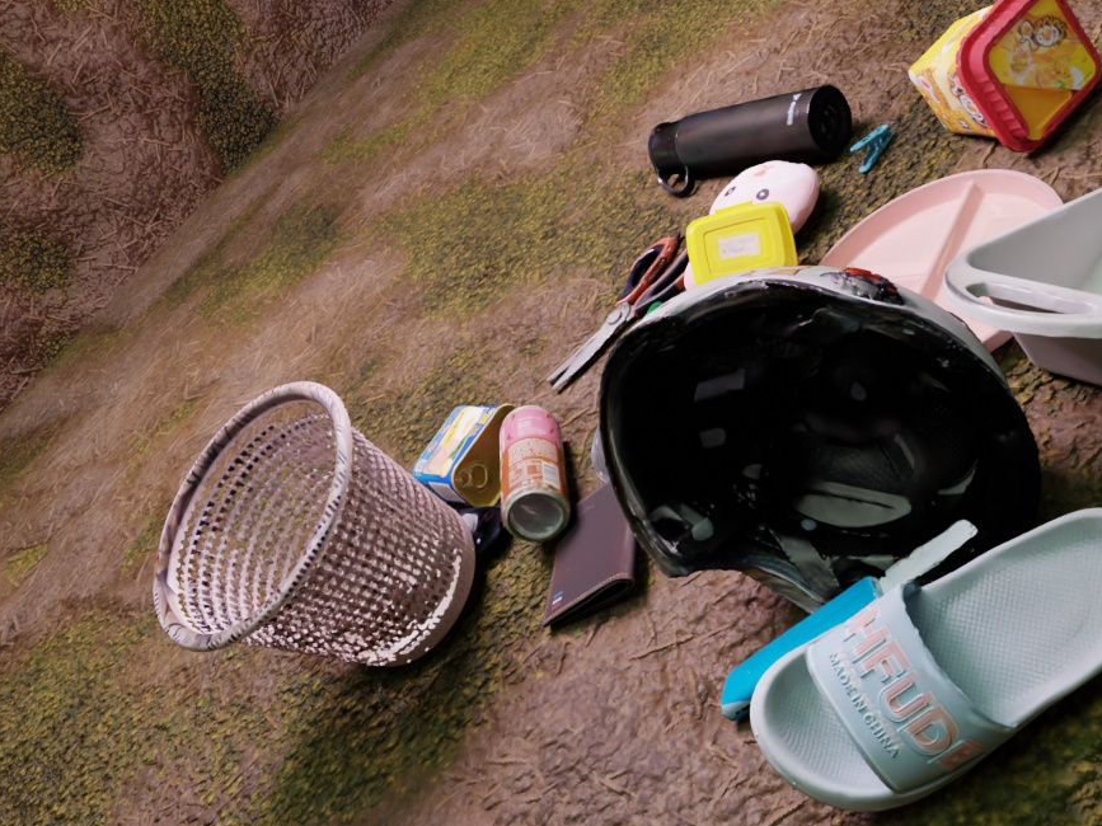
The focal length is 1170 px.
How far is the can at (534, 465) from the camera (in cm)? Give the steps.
Edge pixels: (533, 405), (536, 541)
Physical size parallel to the image plane ~ 12.1 cm
Apparent size = sqrt((536 - 533)**2 + (541 - 405)**2) = 136 px
Depth = focal length * physical size / apparent size = 1170 * 12.1 / 136 = 104.1 cm
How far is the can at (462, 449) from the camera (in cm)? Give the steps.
Edge pixels: (463, 405), (463, 505)
Physical size parallel to the image plane ~ 9.6 cm
Apparent size = 505 - 405 = 100 px
Depth = focal length * physical size / apparent size = 1170 * 9.6 / 100 = 112.3 cm
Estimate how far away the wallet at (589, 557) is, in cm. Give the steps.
Edge pixels: (604, 485), (580, 617)
Physical size parallel to the image plane ~ 10.9 cm
Apparent size = sqrt((604 - 580)**2 + (617 - 485)**2) = 134 px
Depth = focal length * physical size / apparent size = 1170 * 10.9 / 134 = 95.2 cm
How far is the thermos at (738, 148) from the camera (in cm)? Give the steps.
Edge pixels: (651, 164), (851, 116)
Physical size parallel to the image plane ~ 21.7 cm
Apparent size = sqrt((851 - 651)**2 + (164 - 116)**2) = 206 px
Depth = focal length * physical size / apparent size = 1170 * 21.7 / 206 = 123.2 cm
